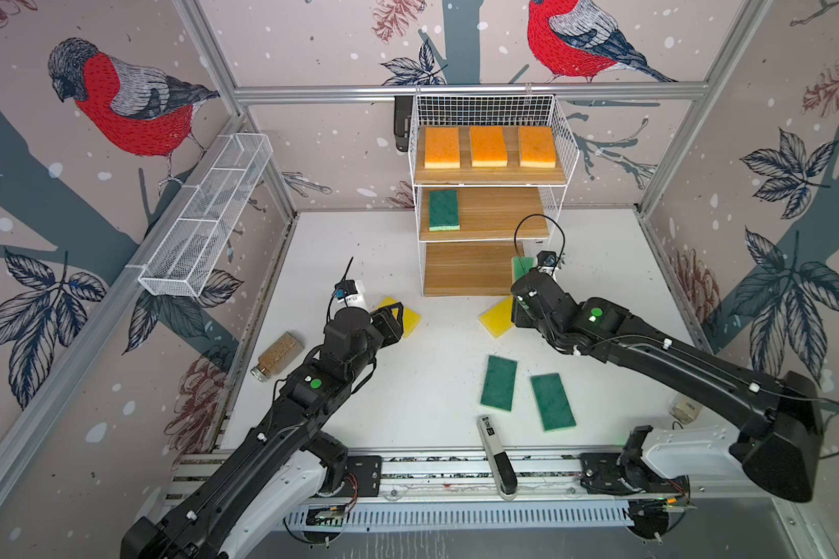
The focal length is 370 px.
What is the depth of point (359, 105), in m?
0.998
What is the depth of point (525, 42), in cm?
88.7
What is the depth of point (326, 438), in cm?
68.1
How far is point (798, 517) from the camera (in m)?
0.704
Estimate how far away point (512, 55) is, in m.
0.911
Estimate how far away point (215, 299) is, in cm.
89.7
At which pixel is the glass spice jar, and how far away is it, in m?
(284, 351), 0.878 m
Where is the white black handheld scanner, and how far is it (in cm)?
(505, 480), 69.3 cm
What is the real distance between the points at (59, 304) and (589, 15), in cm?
111.9
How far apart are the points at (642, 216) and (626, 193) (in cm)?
12.3
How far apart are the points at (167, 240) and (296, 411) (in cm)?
43.1
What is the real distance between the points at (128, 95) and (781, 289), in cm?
129.9
